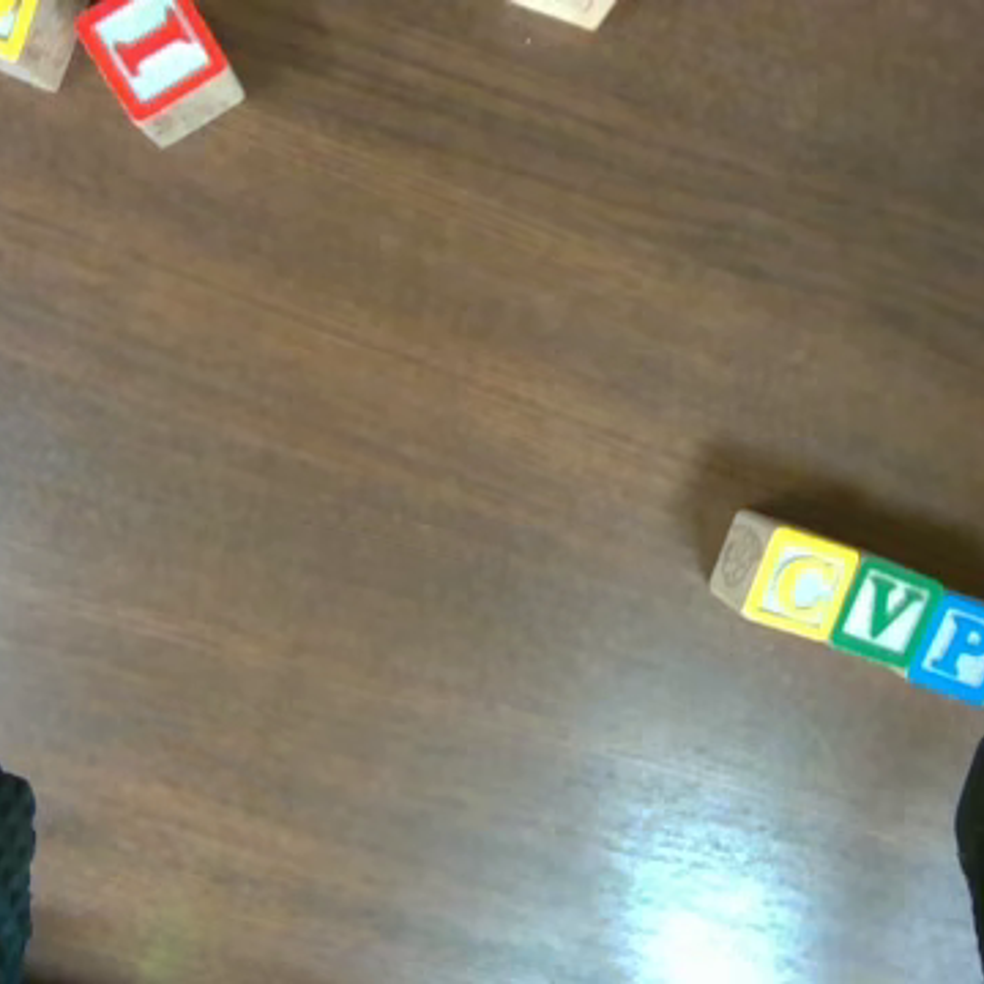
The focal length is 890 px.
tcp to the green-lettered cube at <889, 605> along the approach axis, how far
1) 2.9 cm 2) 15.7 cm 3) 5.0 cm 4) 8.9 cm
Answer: 2)
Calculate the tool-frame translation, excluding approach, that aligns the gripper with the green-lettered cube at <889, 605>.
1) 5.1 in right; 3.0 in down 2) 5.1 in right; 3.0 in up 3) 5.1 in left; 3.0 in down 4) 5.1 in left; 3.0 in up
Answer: 1)
